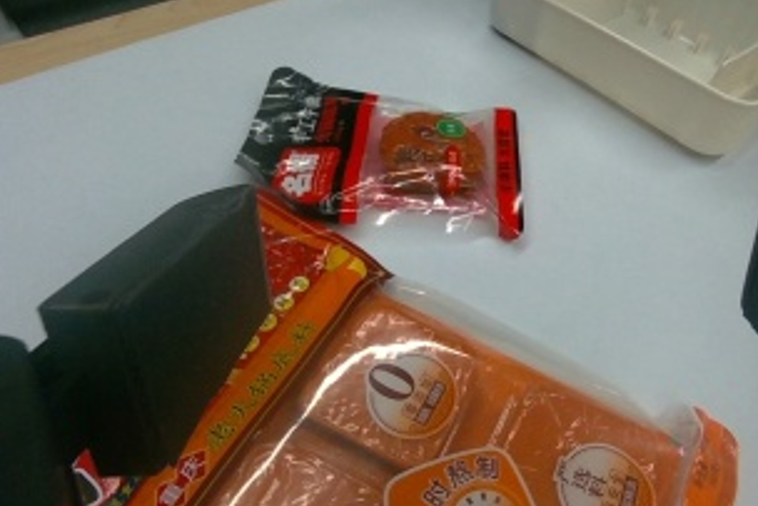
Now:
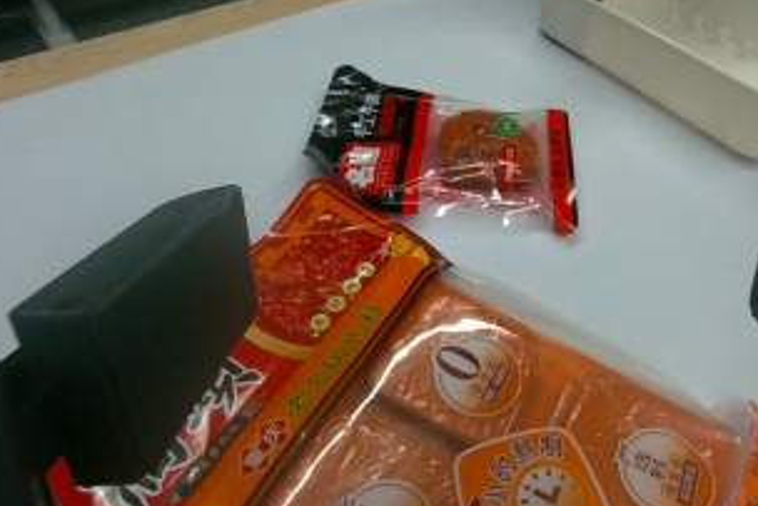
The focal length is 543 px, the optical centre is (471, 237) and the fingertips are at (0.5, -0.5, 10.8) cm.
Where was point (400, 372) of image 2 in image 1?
[330, 395]
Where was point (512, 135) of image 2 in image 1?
[455, 138]
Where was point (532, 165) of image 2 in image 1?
[476, 169]
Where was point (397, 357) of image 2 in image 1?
[328, 379]
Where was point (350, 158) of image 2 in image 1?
[286, 165]
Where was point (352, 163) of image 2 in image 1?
[289, 170]
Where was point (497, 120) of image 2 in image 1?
[440, 123]
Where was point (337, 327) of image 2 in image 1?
[266, 348]
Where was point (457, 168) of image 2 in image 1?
[399, 173]
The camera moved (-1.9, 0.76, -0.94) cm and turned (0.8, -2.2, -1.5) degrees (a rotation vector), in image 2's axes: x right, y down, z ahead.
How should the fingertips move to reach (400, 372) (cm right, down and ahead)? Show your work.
Same point in image 1: (330, 395)
Lens distortion: small
Without the rotation = (330, 395) rotated by (-0.8, 2.2, 1.5) degrees = (347, 398)
Parallax in x = 347 - 400 = -53 px
Pixels from centre = 347 - 471 = -124 px
Depth = (focal length * move right - pixels from centre * move ahead) / parallax = (543 * (-1.9) - (-124) * (-0.94)) / (-53) = (-1031.7 - 116.56) / (-53) = -1148.26 / (-53) = 21.7 cm
Right of the camera = (x - centre x) * depth / focal length = (400 - 471) * 21.7 / 543 = -2.8 cm
Down from the camera = (y - centre y) * depth / focal length = (372 - 237) * 21.7 / 543 = 5.4 cm
Offset = (right, down, depth) - fingertips = (-2.8, 5.4, 21.7) - (0.5, -0.5, 10.8) = (-3.3, 5.9, 10.9) cm
Between the fingers? no
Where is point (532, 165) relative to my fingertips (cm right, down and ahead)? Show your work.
Same point in image 1: (476, 169)
Lens distortion: small
Without the rotation = (476, 169) rotated by (-0.8, 2.2, 1.5) degrees = (499, 177)
Parallax in x = 499 - 532 = -33 px
Pixels from centre = 499 - 471 = 28 px
Depth = (focal length * move right - pixels from centre * move ahead) / parallax = (543 * (-1.9) - 28 * (-0.94)) / (-33) = (-1031.7 - (-26.32)) / (-33) = -1005.38 / (-33) = 30.5 cm
Right of the camera = (x - centre x) * depth / focal length = (532 - 471) * 30.5 / 543 = 3.4 cm
Down from the camera = (y - centre y) * depth / focal length = (165 - 237) * 30.5 / 543 = -4.0 cm
Offset = (right, down, depth) - fingertips = (3.4, -4.0, 30.5) - (0.5, -0.5, 10.8) = (2.9, -3.5, 19.7) cm
Between the fingers? no
